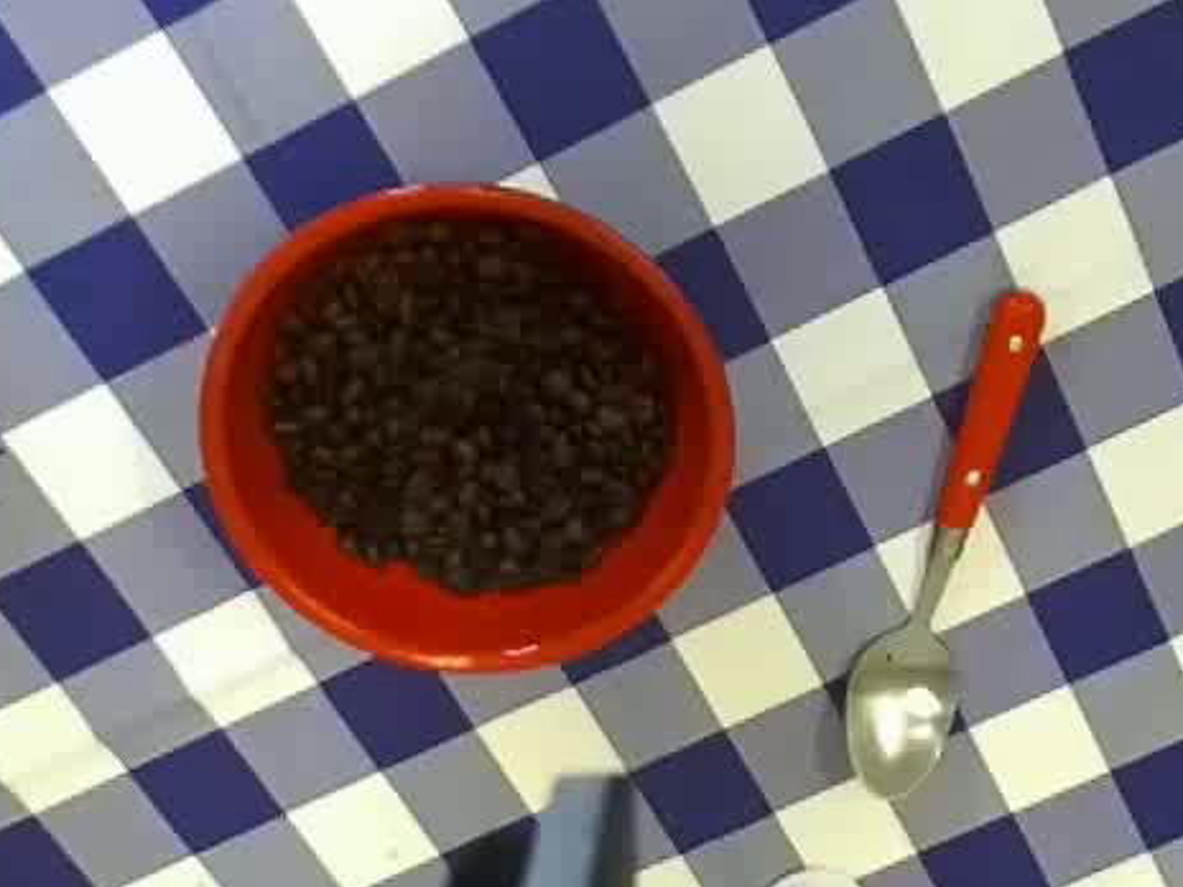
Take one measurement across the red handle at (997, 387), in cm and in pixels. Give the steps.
Real span ≈ 8.6 cm
Opposite edges: (953, 528), (1027, 294)
Apparent span = √((1027 − 953)² + (528 − 294)²) = 245 px
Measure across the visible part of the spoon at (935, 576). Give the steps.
Real span ≈ 18.8 cm
Opposite edges: (875, 789), (1017, 292)
Apparent span = √((1017 − 875)² + (789 − 292)²) = 517 px
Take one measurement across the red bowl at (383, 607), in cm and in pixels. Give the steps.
Real span ≈ 16.3 cm
Opposite edges: (200, 428), (730, 428)
Apparent span = 730 − 200 = 530 px
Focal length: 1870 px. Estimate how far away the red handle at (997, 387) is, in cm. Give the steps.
Distance from the camera = focal length × real span / apparent span = 1870 × 8.6 / 245 = 65.6 cm
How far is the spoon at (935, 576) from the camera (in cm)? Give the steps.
Distance from the camera = focal length × real span / apparent span = 1870 × 18.8 / 517 = 68.0 cm
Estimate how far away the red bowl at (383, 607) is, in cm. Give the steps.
Distance from the camera = focal length × real span / apparent span = 1870 × 16.3 / 530 = 57.5 cm
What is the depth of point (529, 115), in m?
0.588
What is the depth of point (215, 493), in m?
0.582
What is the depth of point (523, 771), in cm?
70.8
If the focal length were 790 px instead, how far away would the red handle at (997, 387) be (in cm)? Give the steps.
Distance from the camera = focal length × real span / apparent span = 790 × 8.6 / 245 = 27.7 cm
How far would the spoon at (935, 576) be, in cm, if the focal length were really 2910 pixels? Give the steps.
Distance from the camera = focal length × real span / apparent span = 2910 × 18.8 / 517 = 105.8 cm
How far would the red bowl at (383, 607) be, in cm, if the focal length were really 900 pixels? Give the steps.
Distance from the camera = focal length × real span / apparent span = 900 × 16.3 / 530 = 27.7 cm
